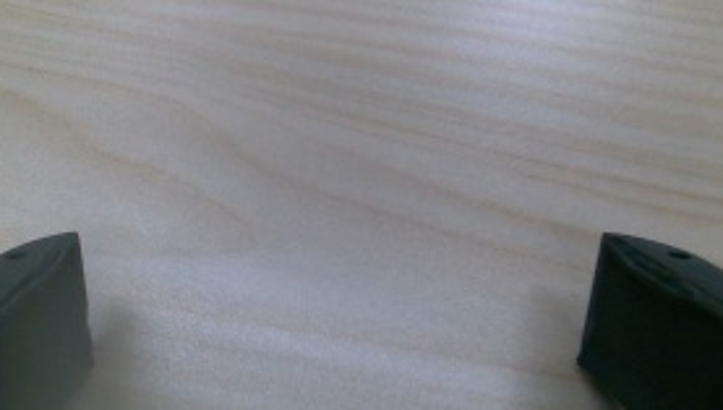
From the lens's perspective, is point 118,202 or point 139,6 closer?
point 118,202

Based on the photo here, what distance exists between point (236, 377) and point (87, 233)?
41mm

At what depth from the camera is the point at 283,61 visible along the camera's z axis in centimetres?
13.2

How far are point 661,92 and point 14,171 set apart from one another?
143 mm

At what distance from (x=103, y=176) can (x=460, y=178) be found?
0.07 m

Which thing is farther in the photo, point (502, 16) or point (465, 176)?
point (502, 16)

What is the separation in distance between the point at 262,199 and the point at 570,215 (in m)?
0.06

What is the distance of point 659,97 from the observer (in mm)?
139

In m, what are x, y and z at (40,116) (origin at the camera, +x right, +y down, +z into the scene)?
(-0.070, -0.020, 0.117)

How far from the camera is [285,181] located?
4.57 inches

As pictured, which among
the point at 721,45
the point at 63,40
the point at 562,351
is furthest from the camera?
the point at 721,45

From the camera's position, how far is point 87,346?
91 millimetres

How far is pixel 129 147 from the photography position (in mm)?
116

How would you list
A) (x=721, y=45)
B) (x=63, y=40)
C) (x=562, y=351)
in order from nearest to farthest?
(x=562, y=351)
(x=63, y=40)
(x=721, y=45)

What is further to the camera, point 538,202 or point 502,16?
point 502,16

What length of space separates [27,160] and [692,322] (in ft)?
0.39

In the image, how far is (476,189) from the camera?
0.395 feet

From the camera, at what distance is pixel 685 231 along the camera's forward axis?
4.77 inches

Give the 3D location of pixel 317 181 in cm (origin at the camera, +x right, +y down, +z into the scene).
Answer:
(-0.9, -0.5, 11.7)

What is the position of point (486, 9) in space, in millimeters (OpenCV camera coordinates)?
(30, -48, 148)

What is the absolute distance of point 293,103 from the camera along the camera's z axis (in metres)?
0.13

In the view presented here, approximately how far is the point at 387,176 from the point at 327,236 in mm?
19

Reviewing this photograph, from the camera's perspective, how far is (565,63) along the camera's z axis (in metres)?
0.14
